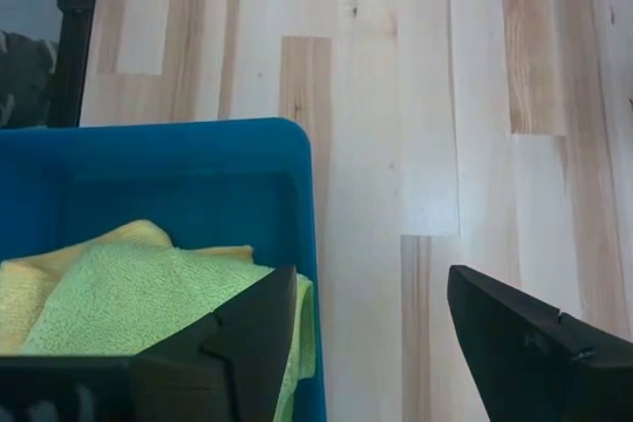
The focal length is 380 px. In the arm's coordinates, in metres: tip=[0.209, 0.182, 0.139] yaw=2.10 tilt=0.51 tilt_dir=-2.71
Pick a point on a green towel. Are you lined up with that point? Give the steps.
Green towel: pixel (136, 291)
Where the gripper would land: (340, 272)
Offset right in the image ≈ -0.117 m
Offset up in the image ≈ -0.010 m
Image right, in the arm's axes = (cos(yaw), sin(yaw)) = (cos(2.10), sin(2.10)) = (-0.505, 0.863)
Image up, in the arm's axes = (-sin(yaw), cos(yaw)) = (-0.863, -0.505)
Move = offset right * image right + offset up * image up = -0.117 * (-0.505, 0.863) + (-0.010) * (-0.863, -0.505) = (0.068, -0.096) m
Target = tip + move = (0.209, 0.182) + (0.068, -0.096) = (0.277, 0.086) m
Distance to move = sqrt(0.068^2 + (-0.096)^2) = 0.118 m
Lined up (within 0.02 m)? 0.118 >= 0.02, so no
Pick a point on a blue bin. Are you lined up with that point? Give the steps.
Blue bin: pixel (209, 177)
Where the gripper would land: (340, 272)
Offset right in the image ≈ -0.092 m
Offset up in the image ≈ 0.065 m
Image right, in the arm's axes = (cos(yaw), sin(yaw)) = (cos(2.10), sin(2.10)) = (-0.505, 0.863)
Image up, in the arm's axes = (-sin(yaw), cos(yaw)) = (-0.863, -0.505)
Move = offset right * image right + offset up * image up = -0.092 * (-0.505, 0.863) + 0.065 * (-0.863, -0.505) = (-0.010, -0.112) m
Target = tip + move = (0.209, 0.182) + (-0.010, -0.112) = (0.199, 0.070) m
Distance to move = sqrt((-0.010)^2 + (-0.112)^2) = 0.112 m
Lined up (within 0.02 m)? 0.112 >= 0.02, so no
